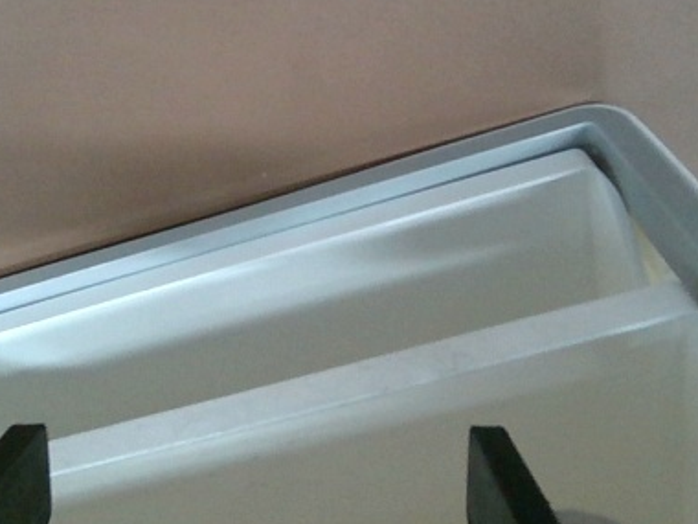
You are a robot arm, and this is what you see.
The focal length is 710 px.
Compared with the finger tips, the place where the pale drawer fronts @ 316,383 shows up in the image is higher.
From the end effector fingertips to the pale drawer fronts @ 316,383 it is 3.4 cm.
